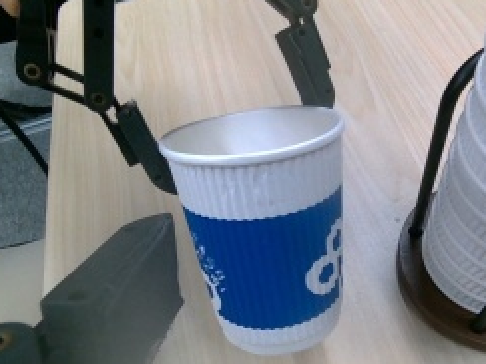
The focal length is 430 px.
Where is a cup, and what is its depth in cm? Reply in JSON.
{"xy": [255, 160], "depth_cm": 13.8}
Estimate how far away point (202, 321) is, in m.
0.26
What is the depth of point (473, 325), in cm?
22.5
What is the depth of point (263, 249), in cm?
15.5
